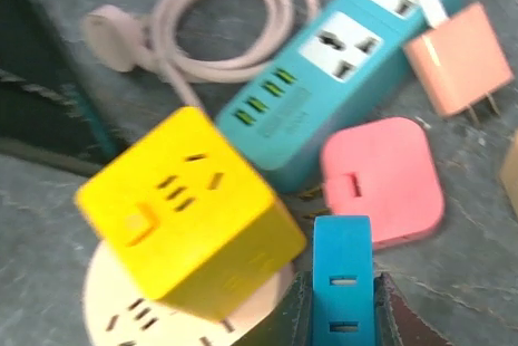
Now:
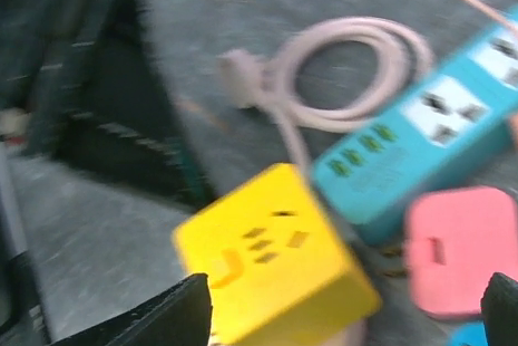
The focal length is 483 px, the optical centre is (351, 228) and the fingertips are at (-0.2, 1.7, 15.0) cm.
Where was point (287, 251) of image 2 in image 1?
[207, 194]
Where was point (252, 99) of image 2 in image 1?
[135, 59]
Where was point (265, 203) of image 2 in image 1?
[176, 148]
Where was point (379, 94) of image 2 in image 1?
[270, 39]
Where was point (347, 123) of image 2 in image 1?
[243, 71]
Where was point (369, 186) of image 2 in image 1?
[277, 131]
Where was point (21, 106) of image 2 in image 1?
out of view
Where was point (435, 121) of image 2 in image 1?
[333, 57]
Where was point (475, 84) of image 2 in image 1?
[366, 17]
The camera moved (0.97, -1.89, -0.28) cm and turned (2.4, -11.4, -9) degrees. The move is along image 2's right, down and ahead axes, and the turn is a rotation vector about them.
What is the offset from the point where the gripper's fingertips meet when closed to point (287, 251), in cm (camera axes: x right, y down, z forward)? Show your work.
In image 1: (207, 194)
Lens distortion: small
Corrected for the turn = (207, 194) rotated by (-2.4, 11.4, 9) degrees = (312, 201)
Shift in y = 201 − 251 = -50 px
Pixels from centre = 201 − 228 = -27 px
Depth = (focal length × move down − pixels from centre × move ahead) / shift = (483 × (-1.89) − (-27) × (-0.28)) / (-50) = (-912.87 − 7.56) / (-50) = -920.43 / (-50) = 18.4 cm
Right of the camera = (x − centre x) × depth / focal length = (287 − 351) × 18.4 / 483 = -2.4 cm
Down from the camera = (y − centre y) × depth / focal length = (251 − 228) × 18.4 / 483 = 0.9 cm
Offset = (right, down, depth) − fingertips = (-2.4, 0.9, 18.4) − (-0.2, 1.7, 15.0) = (-2.2, -0.8, 3.4) cm
Between the fingers? no
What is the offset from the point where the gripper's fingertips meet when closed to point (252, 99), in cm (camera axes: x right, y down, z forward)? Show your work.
In image 1: (135, 59)
Lens distortion: small
Corrected for the turn = (135, 59) rotated by (-2.4, 11.4, 9) degrees = (269, 69)
Shift in y = 69 − 99 = -30 px
Pixels from centre = 69 − 228 = -159 px
Depth = (focal length × move down − pixels from centre × move ahead) / shift = (483 × (-1.89) − (-159) × (-0.28)) / (-30) = (-912.87 − 44.52) / (-30) = -957.39 / (-30) = 31.9 cm
Right of the camera = (x − centre x) × depth / focal length = (252 − 351) × 31.9 / 483 = -6.5 cm
Down from the camera = (y − centre y) × depth / focal length = (99 − 228) × 31.9 / 483 = -8.5 cm
Offset = (right, down, depth) − fingertips = (-6.5, -8.5, 31.9) − (-0.2, 1.7, 15.0) = (-6.3, -10.2, 16.9) cm
Between the fingers? no
